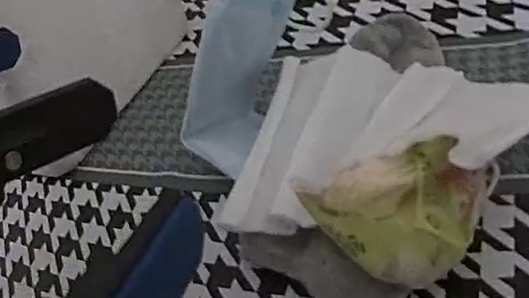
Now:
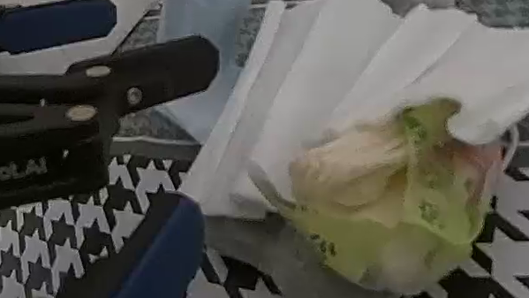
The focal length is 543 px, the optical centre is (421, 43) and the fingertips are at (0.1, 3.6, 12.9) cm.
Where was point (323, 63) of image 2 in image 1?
[338, 110]
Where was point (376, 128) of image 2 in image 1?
[392, 158]
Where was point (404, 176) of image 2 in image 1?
[415, 195]
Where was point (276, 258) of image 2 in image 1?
[305, 266]
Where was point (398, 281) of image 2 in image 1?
[410, 277]
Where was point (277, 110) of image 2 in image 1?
[303, 147]
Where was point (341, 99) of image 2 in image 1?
[356, 138]
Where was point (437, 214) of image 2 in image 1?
[440, 224]
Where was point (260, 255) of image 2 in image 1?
[290, 265]
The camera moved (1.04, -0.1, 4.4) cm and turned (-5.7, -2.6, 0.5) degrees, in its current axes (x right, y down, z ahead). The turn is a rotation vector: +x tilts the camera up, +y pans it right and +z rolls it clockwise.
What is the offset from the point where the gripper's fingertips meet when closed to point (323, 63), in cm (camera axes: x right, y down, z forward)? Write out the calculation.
In image 1: (338, 110)
Lens distortion: small
Corrected for the turn = (338, 110) rotated by (5.7, 2.6, -0.5) degrees = (364, 56)
Disparity in x = 364 − 323 = 41 px
Pixels from centre = 364 − 421 = -57 px
Depth = (focal length × move right − pixels from centre × move ahead) ÷ disparity = (543 × 1.04 − (-57) × 4.4) ÷ 41 = (564.72 − (-250.8)) ÷ 41 = 815.52 ÷ 41 = 19.9 cm
Right of the camera = (x − centre x) × depth ÷ focal length = (323 − 421) × 19.9 ÷ 543 = -3.6 cm
Down from the camera = (y − centre y) × depth ÷ focal length = (63 − 43) × 19.9 ÷ 543 = 0.7 cm
Offset = (right, down, depth) − fingertips = (-3.6, 0.7, 19.9) − (0.1, 3.6, 12.9) = (-3.7, -2.9, 7.0) cm
Between the fingers? no
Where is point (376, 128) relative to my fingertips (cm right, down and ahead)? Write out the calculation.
In image 1: (392, 158)
Lens distortion: small
Corrected for the turn = (392, 158) rotated by (5.7, 2.6, -0.5) degrees = (418, 103)
Disparity in x = 418 − 376 = 42 px
Pixels from centre = 418 − 421 = -3 px
Depth = (focal length × move right − pixels from centre × move ahead) ÷ disparity = (543 × 1.04 − (-3) × 4.4) ÷ 42 = (564.72 − (-13.2)) ÷ 42 = 577.92 ÷ 42 = 13.8 cm
Right of the camera = (x − centre x) × depth ÷ focal length = (376 − 421) × 13.8 ÷ 543 = -1.1 cm
Down from the camera = (y − centre y) × depth ÷ focal length = (128 − 43) × 13.8 ÷ 543 = 2.2 cm
Offset = (right, down, depth) − fingertips = (-1.1, 2.2, 13.8) − (0.1, 3.6, 12.9) = (-1.2, -1.4, 0.9) cm
Between the fingers? maybe
